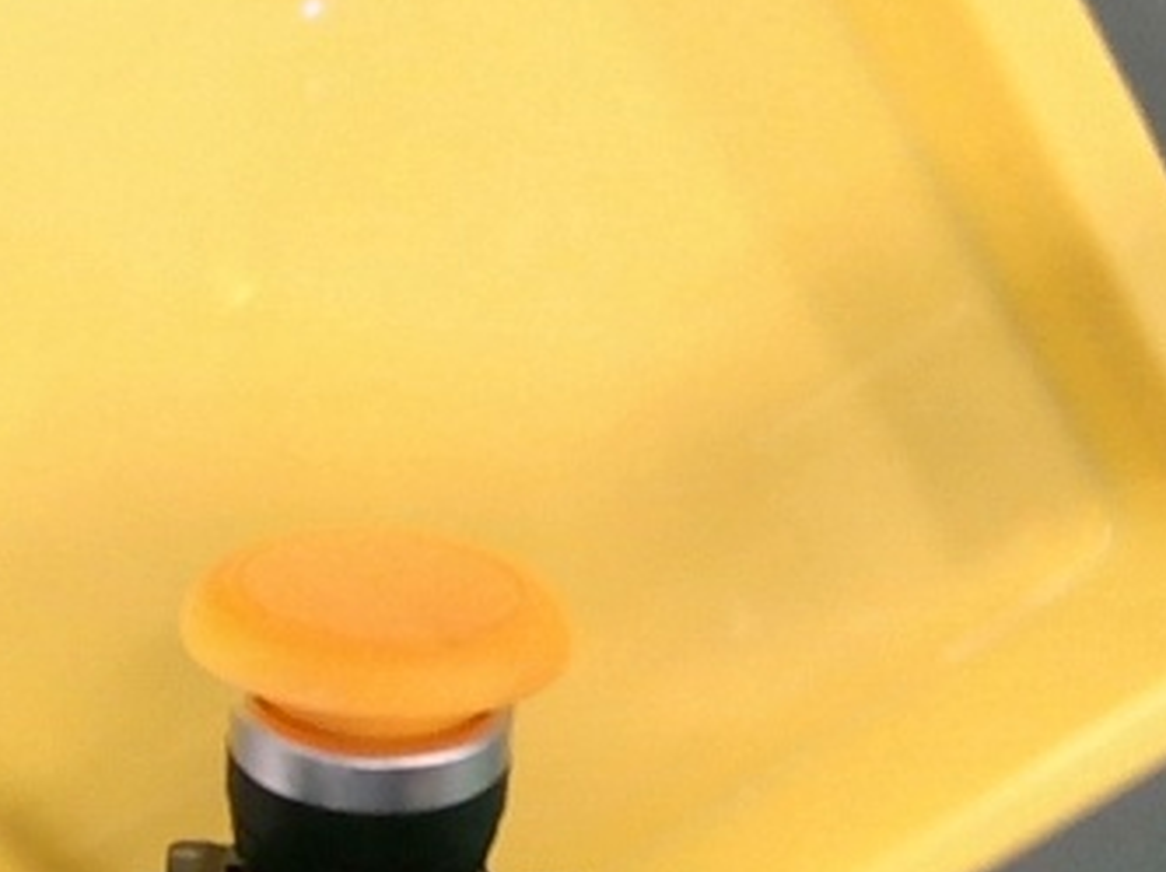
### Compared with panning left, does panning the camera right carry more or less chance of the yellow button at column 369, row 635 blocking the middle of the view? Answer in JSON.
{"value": "less"}

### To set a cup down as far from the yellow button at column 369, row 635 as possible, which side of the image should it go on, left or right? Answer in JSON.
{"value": "right"}

